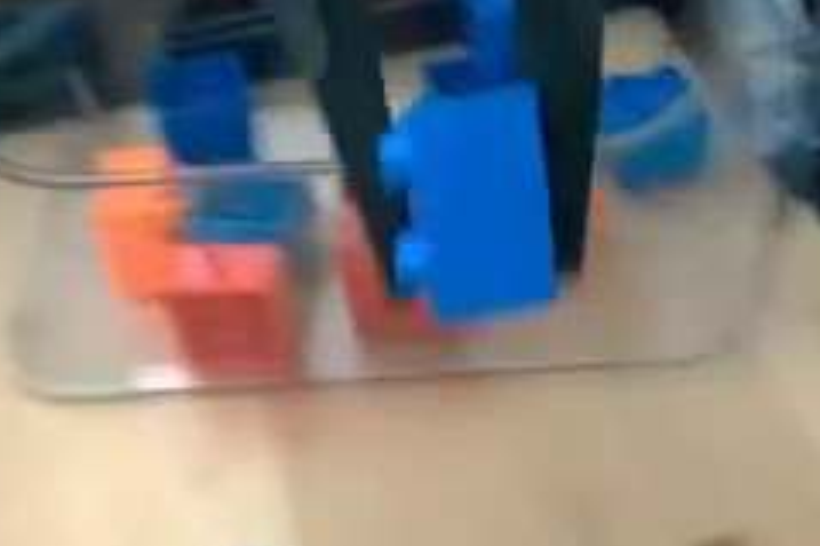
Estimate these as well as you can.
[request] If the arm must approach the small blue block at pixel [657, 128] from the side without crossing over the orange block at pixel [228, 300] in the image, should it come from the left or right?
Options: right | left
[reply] right
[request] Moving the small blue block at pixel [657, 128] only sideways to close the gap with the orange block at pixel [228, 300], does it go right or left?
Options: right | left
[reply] left
